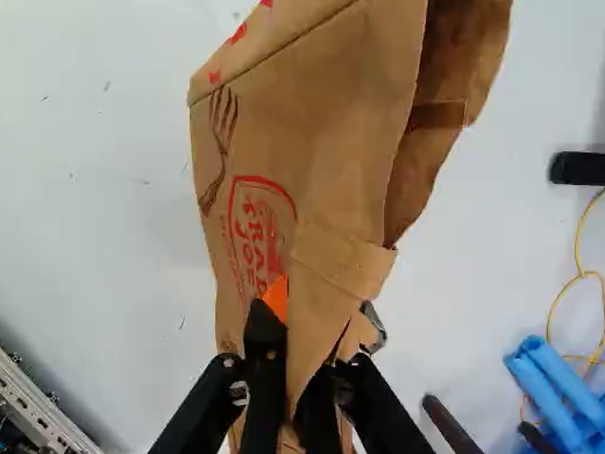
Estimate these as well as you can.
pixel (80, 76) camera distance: 42.5 centimeters
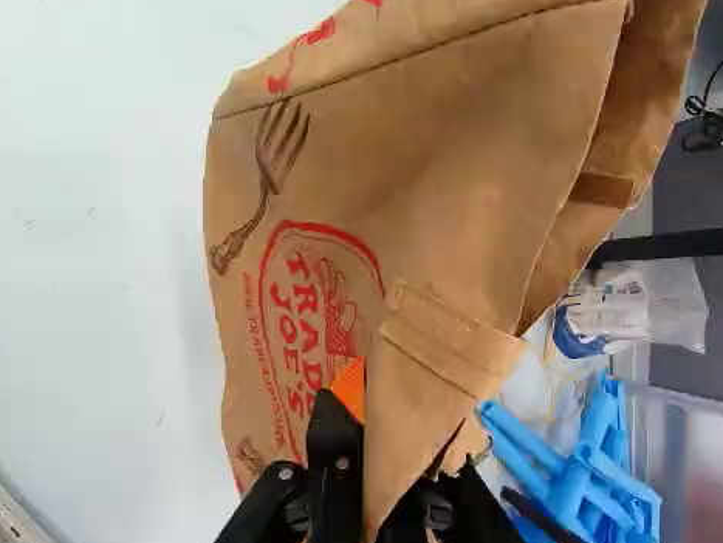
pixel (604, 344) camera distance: 109.2 centimeters
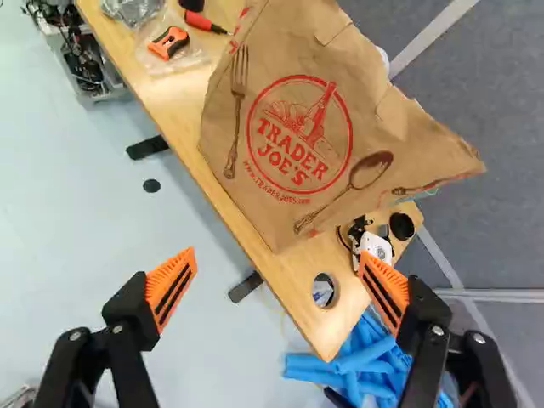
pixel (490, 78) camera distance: 48.1 centimeters
